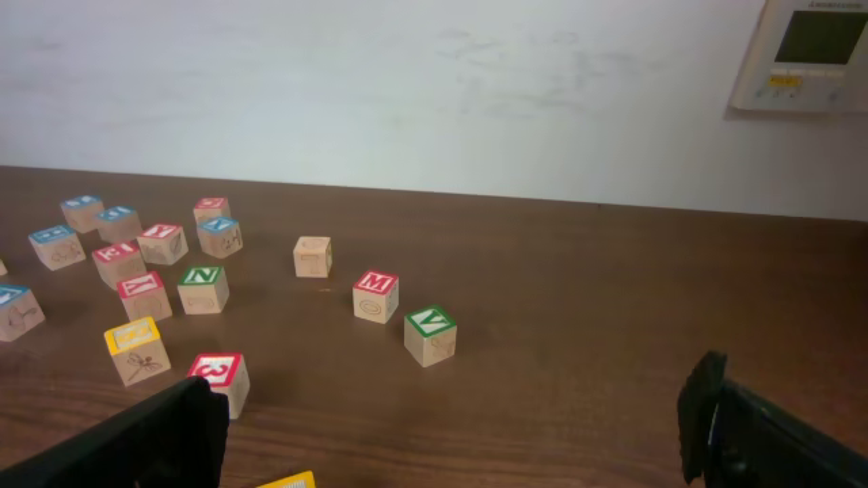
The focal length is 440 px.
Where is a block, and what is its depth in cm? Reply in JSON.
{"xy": [133, 340], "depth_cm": 30.4}
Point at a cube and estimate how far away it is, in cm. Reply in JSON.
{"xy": [429, 326], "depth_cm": 33.0}
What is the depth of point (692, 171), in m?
0.587
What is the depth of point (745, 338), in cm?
37.8
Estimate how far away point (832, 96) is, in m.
0.521
